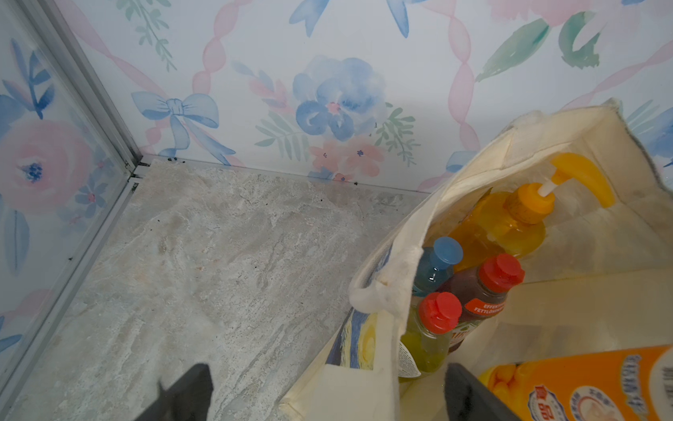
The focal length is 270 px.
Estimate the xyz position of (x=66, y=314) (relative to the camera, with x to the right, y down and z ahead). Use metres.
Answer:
(-0.367, 0.133, 0.347)

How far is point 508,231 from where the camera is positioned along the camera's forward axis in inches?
11.30

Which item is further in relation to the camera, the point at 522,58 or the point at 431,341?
the point at 522,58

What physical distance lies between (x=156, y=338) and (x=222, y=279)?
10.7 cm

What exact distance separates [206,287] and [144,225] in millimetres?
154

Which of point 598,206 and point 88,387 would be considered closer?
point 598,206

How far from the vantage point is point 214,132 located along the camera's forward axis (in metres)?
0.495

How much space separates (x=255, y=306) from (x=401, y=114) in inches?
14.55

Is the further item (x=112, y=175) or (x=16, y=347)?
(x=112, y=175)

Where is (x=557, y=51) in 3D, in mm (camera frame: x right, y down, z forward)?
(297, -200, 380)

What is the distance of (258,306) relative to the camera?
1.272 feet

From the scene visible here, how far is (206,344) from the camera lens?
1.148ft

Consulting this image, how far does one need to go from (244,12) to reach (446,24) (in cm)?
26.2

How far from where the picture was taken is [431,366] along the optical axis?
0.263 meters

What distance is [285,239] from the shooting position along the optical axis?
454 millimetres

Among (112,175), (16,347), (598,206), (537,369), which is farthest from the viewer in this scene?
(112,175)

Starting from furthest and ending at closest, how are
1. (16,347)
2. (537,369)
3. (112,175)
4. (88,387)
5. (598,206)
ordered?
(112,175), (16,347), (88,387), (598,206), (537,369)

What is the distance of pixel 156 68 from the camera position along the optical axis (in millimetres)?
410

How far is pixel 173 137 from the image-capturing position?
50.7 centimetres

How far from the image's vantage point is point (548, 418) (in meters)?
0.184

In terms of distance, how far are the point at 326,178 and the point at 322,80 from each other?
192mm

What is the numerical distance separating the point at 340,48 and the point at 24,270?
21.02 inches

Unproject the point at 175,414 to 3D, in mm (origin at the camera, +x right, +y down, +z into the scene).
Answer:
(-44, 52, 70)
